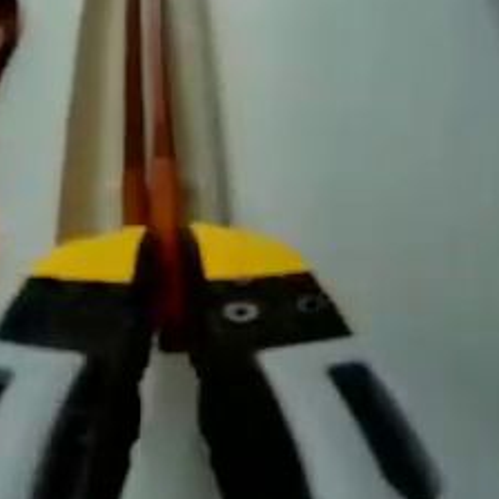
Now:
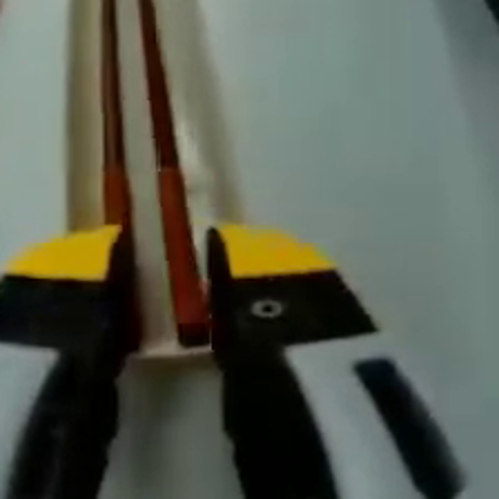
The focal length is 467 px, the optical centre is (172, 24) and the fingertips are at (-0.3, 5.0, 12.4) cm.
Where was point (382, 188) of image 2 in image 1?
[394, 171]
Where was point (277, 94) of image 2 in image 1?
[289, 83]
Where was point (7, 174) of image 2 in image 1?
[33, 180]
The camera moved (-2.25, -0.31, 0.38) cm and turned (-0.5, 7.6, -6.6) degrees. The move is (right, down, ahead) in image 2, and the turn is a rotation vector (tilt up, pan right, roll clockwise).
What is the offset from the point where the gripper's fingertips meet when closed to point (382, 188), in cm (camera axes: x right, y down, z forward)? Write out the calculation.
Same point in image 1: (394, 171)
Lens distortion: significant, but it mostly cancels in the depth
With the camera's turn undone = (394, 171) rotated by (0.5, -7.6, 6.6) degrees = (305, 179)
Shift in x = 305 - 382 = -77 px
Pixels from centre = 305 - 172 = 133 px
Depth = (focal length · move right - pixels from centre · move ahead) / shift = (467 · (-2.25) - 133 · 0.38) / (-77) = (-1050.75 - 50.54) / (-77) = -1101.29 / (-77) = 14.3 cm
Right of the camera ≈ 7.3 cm
Down from the camera ≈ 5.7 cm
From the fingertips = (right, down, depth) - fingertips = (7.3, 5.7, 14.3) - (-0.3, 5.0, 12.4) = (7.6, 0.7, 1.9) cm
Between the fingers? no
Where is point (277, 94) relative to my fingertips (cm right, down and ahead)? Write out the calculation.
Same point in image 1: (289, 83)
Lens distortion: small
With the camera's turn undone = (289, 83) rotated by (0.5, -7.6, 6.6) degrees = (218, 87)
Shift in x = 218 - 277 = -59 px
Pixels from centre = 218 - 172 = 46 px
Depth = (focal length · move right - pixels from centre · move ahead) / shift = (467 · (-2.25) - 46 · 0.38) / (-59) = (-1050.75 - 17.48) / (-59) = -1068.23 / (-59) = 18.1 cm
Right of the camera ≈ 4.2 cm
Down from the camera ≈ 2.8 cm
From the fingertips = (right, down, depth) - fingertips = (4.2, 2.8, 18.1) - (-0.3, 5.0, 12.4) = (4.5, -2.2, 5.7) cm
Between the fingers? no
